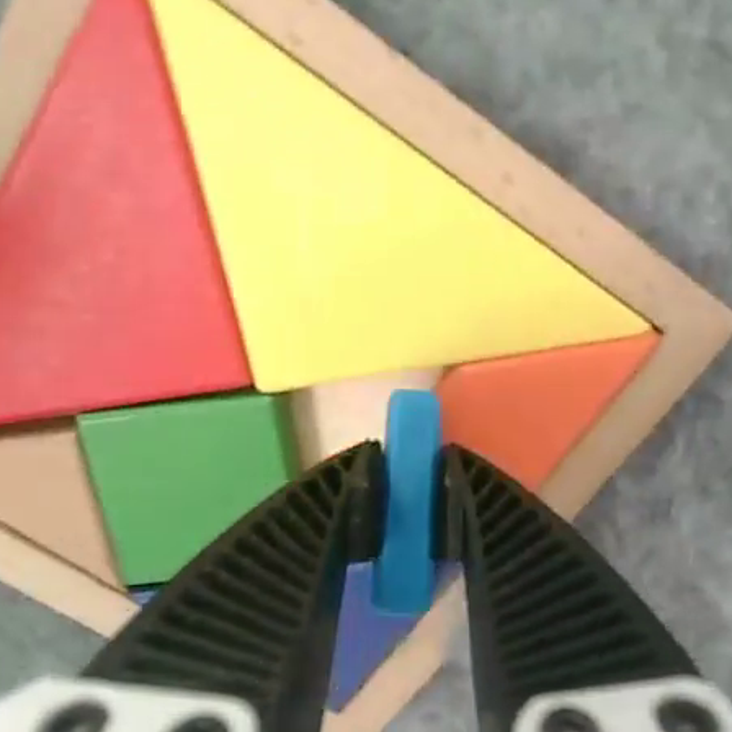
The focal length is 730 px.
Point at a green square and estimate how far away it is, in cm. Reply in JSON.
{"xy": [178, 468], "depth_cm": 13.1}
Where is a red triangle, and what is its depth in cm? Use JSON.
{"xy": [89, 301], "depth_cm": 12.1}
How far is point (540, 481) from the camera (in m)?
0.135
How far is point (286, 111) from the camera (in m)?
0.113
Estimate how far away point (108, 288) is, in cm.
12.0
